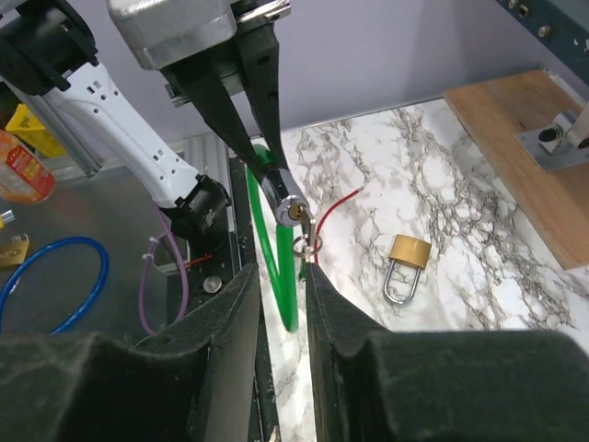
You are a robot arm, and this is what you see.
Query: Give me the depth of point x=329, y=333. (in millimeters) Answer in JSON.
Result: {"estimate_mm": 76}
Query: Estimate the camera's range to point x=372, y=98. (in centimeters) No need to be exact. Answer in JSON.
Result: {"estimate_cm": 81}
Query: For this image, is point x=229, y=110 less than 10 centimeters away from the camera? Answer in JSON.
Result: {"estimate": false}
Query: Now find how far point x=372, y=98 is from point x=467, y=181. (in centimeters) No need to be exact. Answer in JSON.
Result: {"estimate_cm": 30}
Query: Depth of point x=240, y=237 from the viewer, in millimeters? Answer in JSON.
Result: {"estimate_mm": 646}
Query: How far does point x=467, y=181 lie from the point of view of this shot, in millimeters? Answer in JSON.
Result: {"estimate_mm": 647}
